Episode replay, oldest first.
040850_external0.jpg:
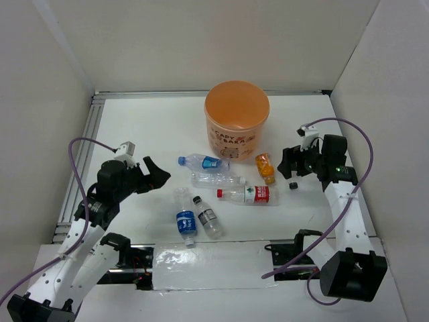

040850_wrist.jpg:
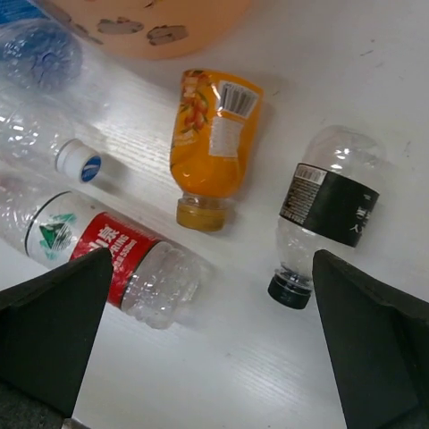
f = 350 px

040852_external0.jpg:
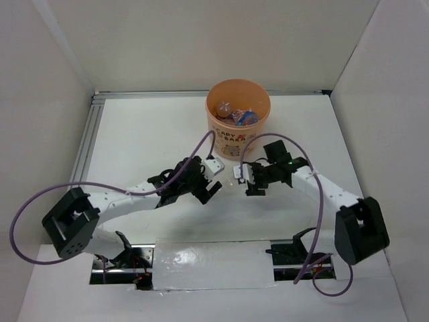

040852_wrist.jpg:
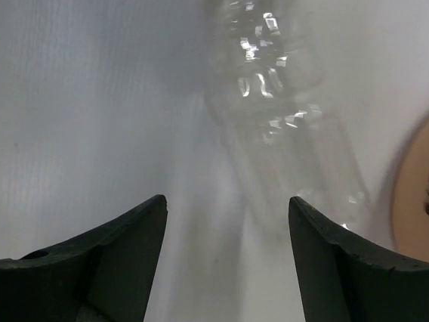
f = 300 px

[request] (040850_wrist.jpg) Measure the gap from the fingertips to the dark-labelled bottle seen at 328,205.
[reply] 4.6 inches.
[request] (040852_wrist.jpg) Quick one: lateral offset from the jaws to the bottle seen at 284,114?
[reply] Right by 1.5 inches.
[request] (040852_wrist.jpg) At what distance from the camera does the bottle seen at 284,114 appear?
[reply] 8.4 inches.
